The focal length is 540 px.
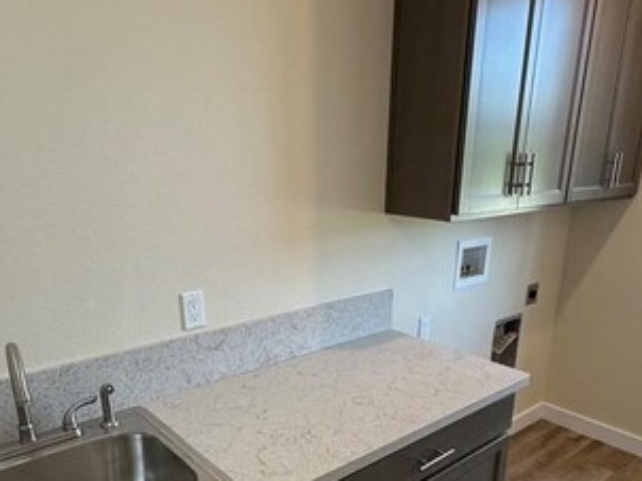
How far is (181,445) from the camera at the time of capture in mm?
1207

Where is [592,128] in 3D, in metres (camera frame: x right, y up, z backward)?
(1.01, 0.39, -2.15)

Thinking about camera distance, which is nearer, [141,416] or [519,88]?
[141,416]

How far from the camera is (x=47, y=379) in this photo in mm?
1280

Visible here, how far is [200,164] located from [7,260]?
0.53m

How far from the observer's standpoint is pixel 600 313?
2756 mm

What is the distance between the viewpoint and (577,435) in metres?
2.84

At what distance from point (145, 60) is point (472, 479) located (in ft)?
4.70

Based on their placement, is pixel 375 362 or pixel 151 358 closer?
pixel 151 358

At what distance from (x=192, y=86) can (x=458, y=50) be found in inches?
29.7

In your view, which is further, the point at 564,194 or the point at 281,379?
the point at 564,194

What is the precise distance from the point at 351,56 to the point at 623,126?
4.12ft

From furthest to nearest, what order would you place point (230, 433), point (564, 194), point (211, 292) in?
point (564, 194)
point (211, 292)
point (230, 433)

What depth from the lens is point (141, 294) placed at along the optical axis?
144cm

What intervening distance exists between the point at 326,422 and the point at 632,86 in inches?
74.3

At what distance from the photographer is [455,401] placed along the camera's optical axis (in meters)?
1.42

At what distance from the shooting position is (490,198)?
5.91 ft

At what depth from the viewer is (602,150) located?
2237 mm

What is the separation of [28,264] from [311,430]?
2.52ft

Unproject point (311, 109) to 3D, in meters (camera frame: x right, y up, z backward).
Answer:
(-0.03, 0.37, -1.73)

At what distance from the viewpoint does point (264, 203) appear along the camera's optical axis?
166cm

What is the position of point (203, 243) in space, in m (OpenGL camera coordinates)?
(-0.33, -0.03, -1.54)

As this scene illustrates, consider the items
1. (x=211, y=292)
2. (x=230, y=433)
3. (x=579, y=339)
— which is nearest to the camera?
(x=230, y=433)
